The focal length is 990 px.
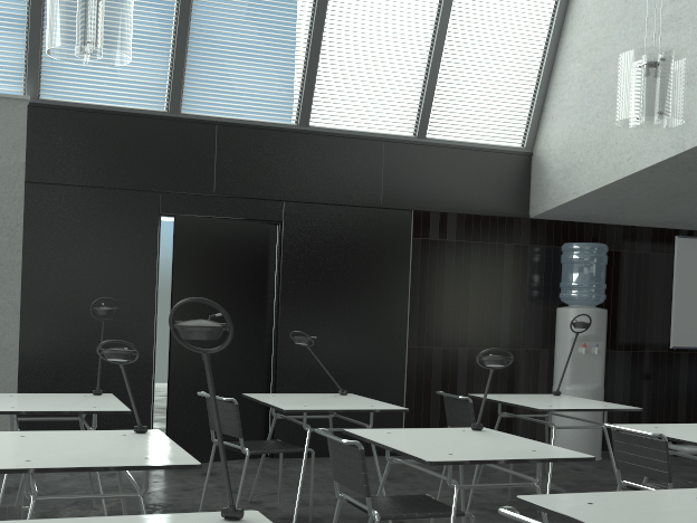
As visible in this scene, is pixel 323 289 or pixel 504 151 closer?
pixel 323 289

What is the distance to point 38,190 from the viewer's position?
23.0 ft

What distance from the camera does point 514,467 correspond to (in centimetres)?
749

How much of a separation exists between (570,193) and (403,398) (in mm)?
2084

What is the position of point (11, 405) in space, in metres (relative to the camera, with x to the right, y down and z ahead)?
(-1.64, 0.70, 4.82)

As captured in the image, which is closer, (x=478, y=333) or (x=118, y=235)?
(x=118, y=235)

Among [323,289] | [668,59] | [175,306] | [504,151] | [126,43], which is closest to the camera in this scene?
[175,306]

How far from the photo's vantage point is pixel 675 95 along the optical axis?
5.30 meters

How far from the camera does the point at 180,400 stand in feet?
23.3

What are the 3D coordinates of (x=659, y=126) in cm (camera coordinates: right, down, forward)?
(174, -75, 559)

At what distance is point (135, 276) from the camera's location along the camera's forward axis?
7.21 meters

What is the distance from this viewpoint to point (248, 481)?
655 centimetres

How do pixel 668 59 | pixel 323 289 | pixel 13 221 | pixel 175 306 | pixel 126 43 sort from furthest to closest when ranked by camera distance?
pixel 323 289, pixel 13 221, pixel 668 59, pixel 126 43, pixel 175 306

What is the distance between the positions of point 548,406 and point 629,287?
131 inches

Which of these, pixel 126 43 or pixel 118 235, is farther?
pixel 118 235

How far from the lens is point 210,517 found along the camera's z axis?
7.95ft

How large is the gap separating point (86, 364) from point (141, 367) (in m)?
0.39

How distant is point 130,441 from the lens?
12.1ft

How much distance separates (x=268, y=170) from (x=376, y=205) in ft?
2.99

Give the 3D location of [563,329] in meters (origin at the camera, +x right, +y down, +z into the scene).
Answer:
(1.76, 0.55, 8.05)

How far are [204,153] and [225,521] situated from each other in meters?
5.28

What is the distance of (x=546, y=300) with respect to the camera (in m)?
8.37

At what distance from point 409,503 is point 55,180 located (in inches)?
164
